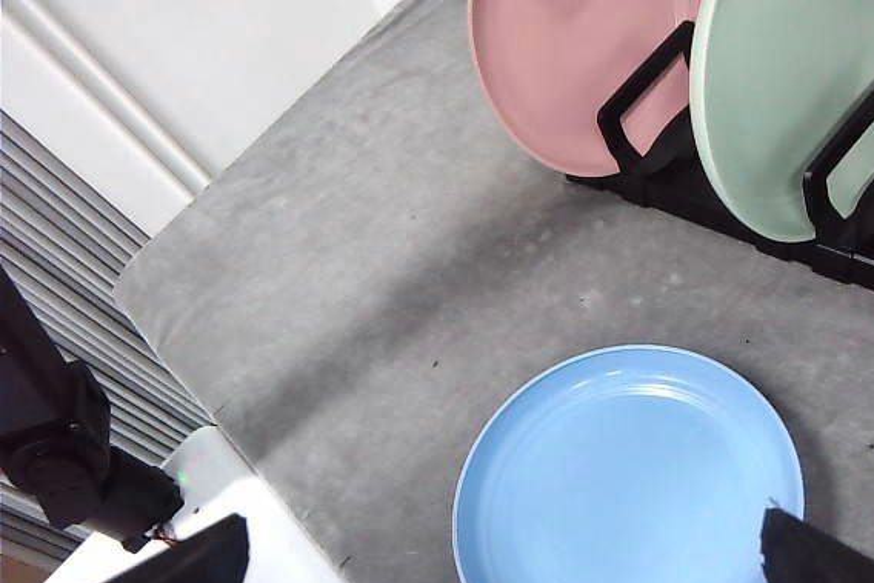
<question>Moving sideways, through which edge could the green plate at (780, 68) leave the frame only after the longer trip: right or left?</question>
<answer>left</answer>
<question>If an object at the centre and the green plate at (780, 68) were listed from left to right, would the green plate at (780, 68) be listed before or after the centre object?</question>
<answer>after</answer>
